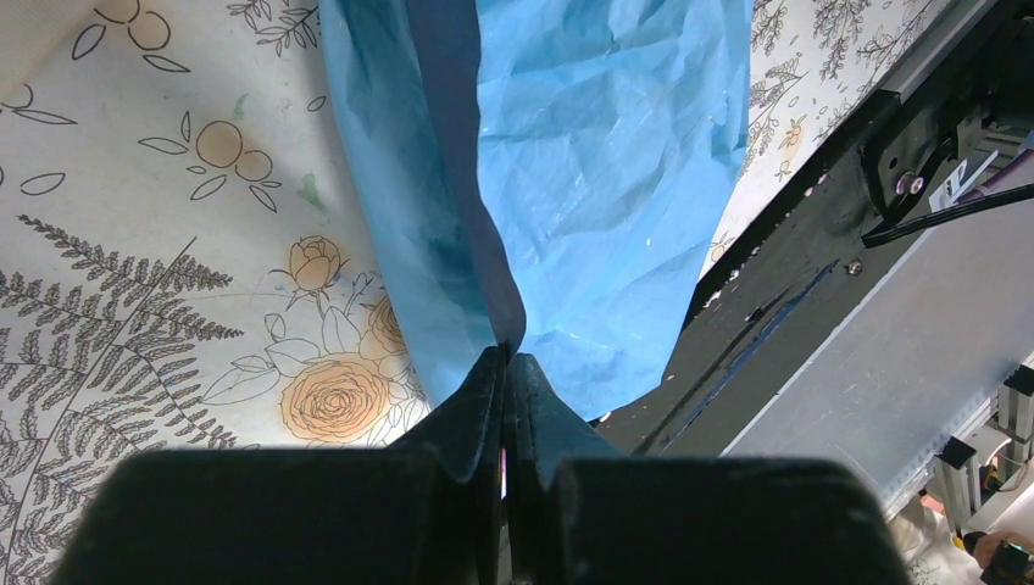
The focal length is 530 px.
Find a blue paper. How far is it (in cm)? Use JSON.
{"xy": [605, 140], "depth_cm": 13.9}
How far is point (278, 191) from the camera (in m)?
0.155
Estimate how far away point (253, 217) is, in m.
0.155
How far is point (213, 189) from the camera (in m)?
0.147
